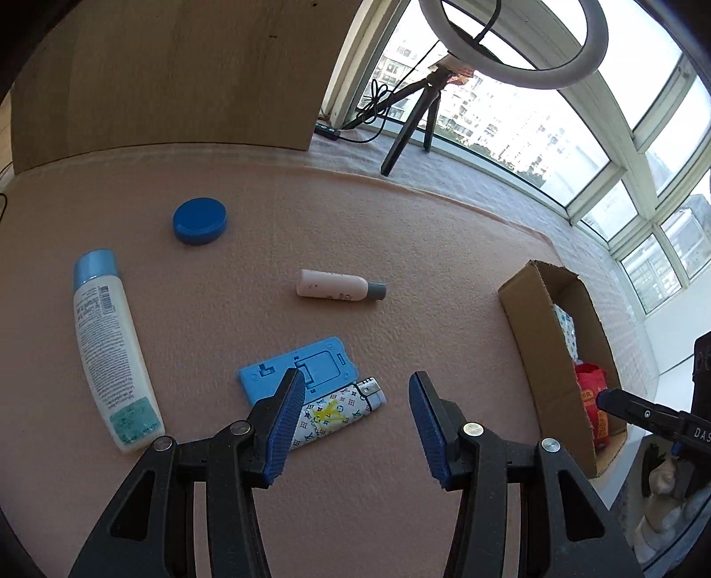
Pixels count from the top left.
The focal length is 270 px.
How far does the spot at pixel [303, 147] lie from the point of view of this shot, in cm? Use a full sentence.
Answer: From the viewpoint of this photo, the spot at pixel [303, 147] is 32.1 cm away.
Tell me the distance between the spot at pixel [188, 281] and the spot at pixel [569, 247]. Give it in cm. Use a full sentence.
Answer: The 3D distance between the spot at pixel [188, 281] and the spot at pixel [569, 247] comes to 86.3 cm.
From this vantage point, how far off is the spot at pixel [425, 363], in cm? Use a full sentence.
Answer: Looking through the camera, the spot at pixel [425, 363] is about 22.3 cm away.
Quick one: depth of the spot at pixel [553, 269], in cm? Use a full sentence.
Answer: The z-distance from the camera to the spot at pixel [553, 269] is 29.5 cm.
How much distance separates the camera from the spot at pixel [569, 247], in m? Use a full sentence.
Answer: Seen from the camera, the spot at pixel [569, 247] lies at a depth of 0.601 m.
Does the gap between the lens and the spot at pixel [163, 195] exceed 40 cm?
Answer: No.
